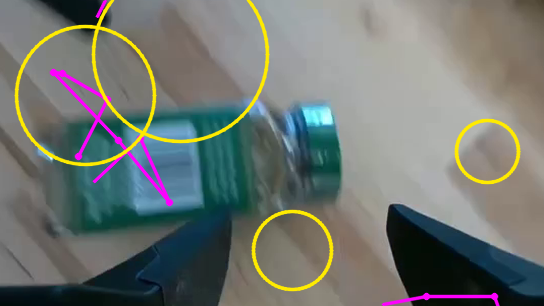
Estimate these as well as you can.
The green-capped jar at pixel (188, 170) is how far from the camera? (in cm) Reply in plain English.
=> The camera sees the green-capped jar at pixel (188, 170) at a depth of 11.7 centimeters.
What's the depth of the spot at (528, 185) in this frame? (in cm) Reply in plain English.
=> The distance between the camera and the spot at (528, 185) comes out to 18.0 centimeters.
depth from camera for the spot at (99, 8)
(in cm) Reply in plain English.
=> The spot at (99, 8) has a depth from the camera of 8.9 centimeters.
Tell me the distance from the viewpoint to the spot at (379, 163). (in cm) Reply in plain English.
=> Looking through the camera, the spot at (379, 163) is about 17.1 centimeters away.
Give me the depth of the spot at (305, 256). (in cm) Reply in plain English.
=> The z-distance from the camera to the spot at (305, 256) is 15.9 centimeters.
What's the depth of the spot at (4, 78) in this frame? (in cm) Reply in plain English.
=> The camera sees the spot at (4, 78) at a depth of 15.5 centimeters.
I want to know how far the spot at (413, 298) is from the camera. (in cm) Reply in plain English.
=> The spot at (413, 298) has a depth from the camera of 8.8 centimeters.
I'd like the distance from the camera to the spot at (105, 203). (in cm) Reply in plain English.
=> The spot at (105, 203) appears at a camera distance of 11.2 centimeters.
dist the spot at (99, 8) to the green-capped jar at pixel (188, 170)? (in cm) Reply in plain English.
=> The distance of the spot at (99, 8) from the green-capped jar at pixel (188, 170) is about 5.5 centimeters.
